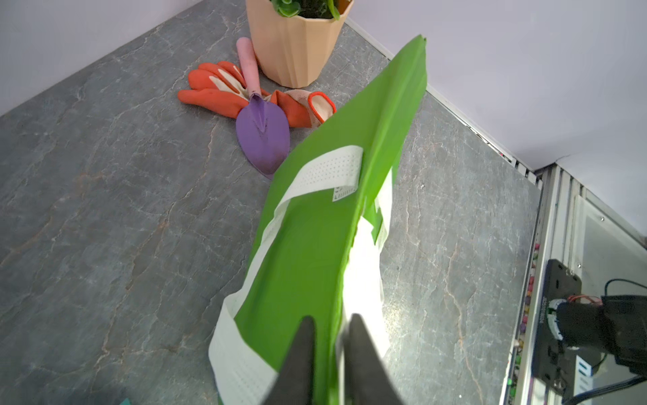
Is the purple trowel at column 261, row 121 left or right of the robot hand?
left
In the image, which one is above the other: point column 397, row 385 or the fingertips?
the fingertips
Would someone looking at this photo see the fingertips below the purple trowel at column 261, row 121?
yes
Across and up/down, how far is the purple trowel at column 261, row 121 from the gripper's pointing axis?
left: 8.8 centimetres, up: 3.7 centimetres
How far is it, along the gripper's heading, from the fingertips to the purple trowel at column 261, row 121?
25.8 centimetres
